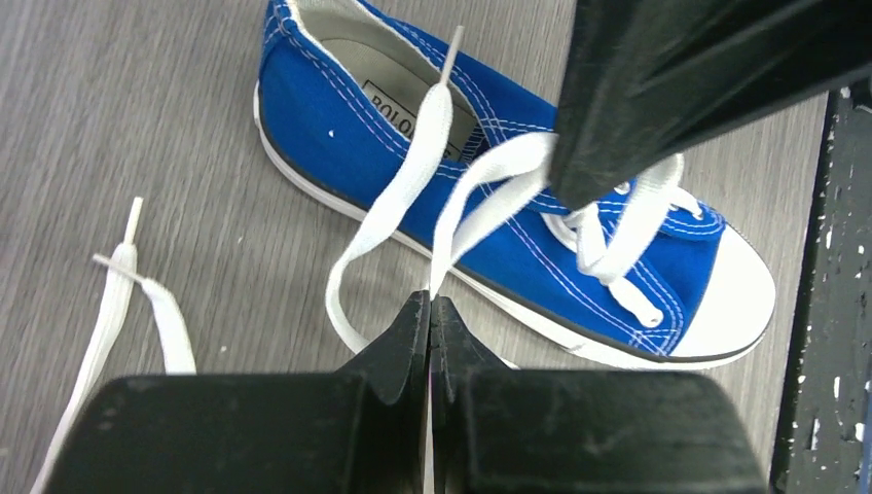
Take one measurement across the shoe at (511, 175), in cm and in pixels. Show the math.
Real span ≈ 7.4 cm
Edges: (462, 278), (547, 103)
Apparent span = √((547 - 462)² + (278 - 103)²) = 195 px
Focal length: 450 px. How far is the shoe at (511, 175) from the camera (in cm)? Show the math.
Distance from the camera = focal length × real span / apparent span = 450 × 7.4 / 195 = 17.1 cm
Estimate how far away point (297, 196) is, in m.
0.188
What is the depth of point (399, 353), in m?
0.091
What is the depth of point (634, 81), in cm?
7.7
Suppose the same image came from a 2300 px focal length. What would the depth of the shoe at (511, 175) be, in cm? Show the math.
Distance from the camera = focal length × real span / apparent span = 2300 × 7.4 / 195 = 87.3 cm
